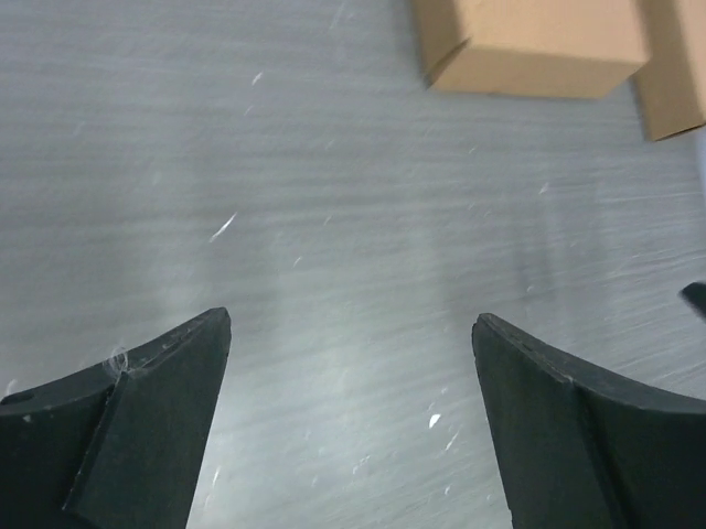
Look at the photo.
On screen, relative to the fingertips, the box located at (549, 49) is higher.
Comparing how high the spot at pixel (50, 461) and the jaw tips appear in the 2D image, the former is lower.
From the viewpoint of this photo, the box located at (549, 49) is 0.40 m away.
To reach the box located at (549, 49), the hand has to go right.
